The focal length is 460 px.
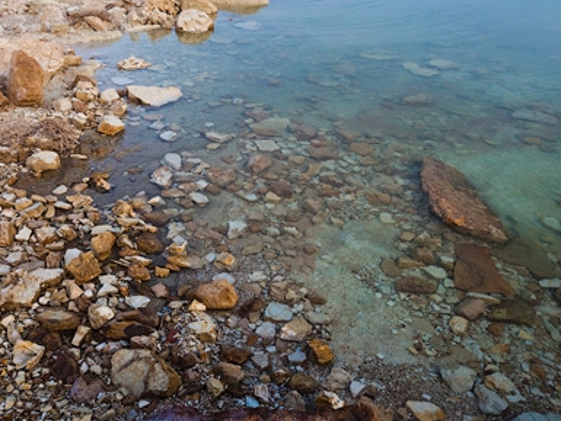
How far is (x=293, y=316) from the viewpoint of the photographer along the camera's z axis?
15.4ft

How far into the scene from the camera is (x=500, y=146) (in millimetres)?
8530

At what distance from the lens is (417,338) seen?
4.55 meters

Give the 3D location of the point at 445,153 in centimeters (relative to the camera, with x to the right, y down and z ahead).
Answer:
(300, -105, 820)

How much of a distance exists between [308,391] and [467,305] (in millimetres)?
2073

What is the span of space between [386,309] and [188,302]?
6.71 ft

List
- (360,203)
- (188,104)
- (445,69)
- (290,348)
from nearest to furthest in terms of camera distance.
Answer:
(290,348) < (360,203) < (188,104) < (445,69)

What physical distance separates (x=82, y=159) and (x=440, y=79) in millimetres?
9269

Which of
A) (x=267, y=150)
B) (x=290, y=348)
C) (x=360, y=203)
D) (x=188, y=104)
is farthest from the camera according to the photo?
(x=188, y=104)

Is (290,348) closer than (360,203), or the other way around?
(290,348)

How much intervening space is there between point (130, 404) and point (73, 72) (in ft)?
31.7

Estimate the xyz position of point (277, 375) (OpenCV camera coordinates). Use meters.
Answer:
(-0.02, 1.37, 4.05)

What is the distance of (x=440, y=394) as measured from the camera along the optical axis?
13.2ft

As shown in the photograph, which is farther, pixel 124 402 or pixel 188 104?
pixel 188 104

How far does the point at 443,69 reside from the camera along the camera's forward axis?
1283 centimetres

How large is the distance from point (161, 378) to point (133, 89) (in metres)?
7.56

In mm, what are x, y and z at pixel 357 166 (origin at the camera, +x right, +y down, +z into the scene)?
(1291, -749, 7550)

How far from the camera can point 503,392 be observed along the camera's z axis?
4050mm

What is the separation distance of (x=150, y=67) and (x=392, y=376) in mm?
10649

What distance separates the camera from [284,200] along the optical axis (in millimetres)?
6627

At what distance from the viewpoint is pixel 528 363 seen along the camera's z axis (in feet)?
14.2

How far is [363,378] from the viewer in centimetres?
410
